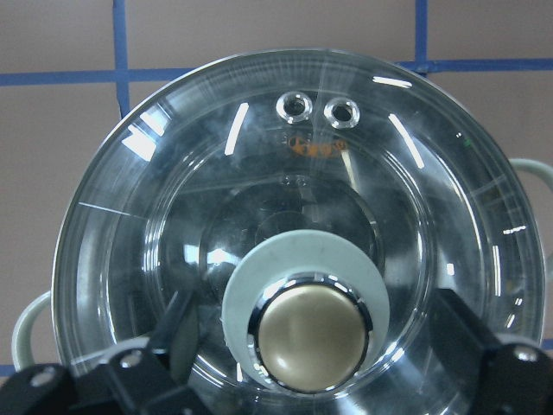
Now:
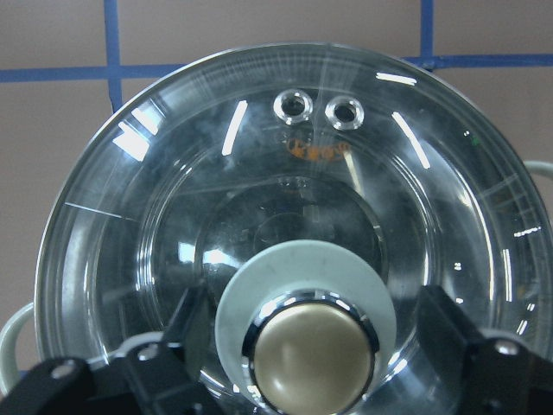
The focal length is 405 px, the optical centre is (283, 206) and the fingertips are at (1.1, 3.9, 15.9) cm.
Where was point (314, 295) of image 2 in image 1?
[314, 278]
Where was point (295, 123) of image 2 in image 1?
[296, 122]
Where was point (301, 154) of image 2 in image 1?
[302, 150]
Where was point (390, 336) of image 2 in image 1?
[384, 319]
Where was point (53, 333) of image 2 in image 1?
[68, 319]
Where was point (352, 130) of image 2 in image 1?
[348, 128]
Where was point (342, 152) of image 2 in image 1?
[340, 150]
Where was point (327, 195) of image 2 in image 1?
[325, 193]
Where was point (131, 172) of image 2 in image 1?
[139, 171]
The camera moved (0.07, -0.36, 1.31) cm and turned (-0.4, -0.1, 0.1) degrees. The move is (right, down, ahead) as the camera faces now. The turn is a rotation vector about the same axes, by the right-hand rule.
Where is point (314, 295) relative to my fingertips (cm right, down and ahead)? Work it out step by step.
In image 1: (314, 278)
Lens distortion: small
Corrected for the turn = (314, 278) rotated by (0.4, 0.1, -0.1) degrees = (315, 275)
Disparity in y = 275 - 295 = -20 px
Pixels from centre = 275 - 206 = 69 px
Depth = (focal length * move down - pixels from centre * move ahead) / disparity = (405 * (-0.36) - 69 * 1.31) / (-20) = (-145.8 - 90.39) / (-20) = -236.19 / (-20) = 11.8 cm
Right of the camera = (x - centre x) * depth / focal length = (314 - 283) * 11.8 / 405 = 0.9 cm
Down from the camera = (y - centre y) * depth / focal length = (295 - 206) * 11.8 / 405 = 2.6 cm
Offset = (right, down, depth) - fingertips = (0.9, 2.6, 11.8) - (1.1, 3.9, 15.9) = (-0.2, -1.3, -4.1) cm
Would the fingertips close on that exact spot? no
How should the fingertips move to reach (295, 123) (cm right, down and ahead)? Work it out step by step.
In image 1: (296, 122)
Lens distortion: small
Corrected for the turn = (296, 122) rotated by (0.4, 0.1, -0.1) degrees = (297, 119)
Disparity in y = 119 - 123 = -4 px, too small to triangulate
Depth: about 18.2 cm
Right of the camera = (x - centre x) * depth / focal length = (295 - 283) * 18.2 / 405 = 0.5 cm
Down from the camera = (y - centre y) * depth / focal length = (123 - 206) * 18.2 / 405 = -3.7 cm
Offset = (right, down, depth) - fingertips = (0.5, -3.7, 18.2) - (1.1, 3.9, 15.9) = (-0.6, -7.6, 2.3) cm
Would the fingertips close on that exact spot? no
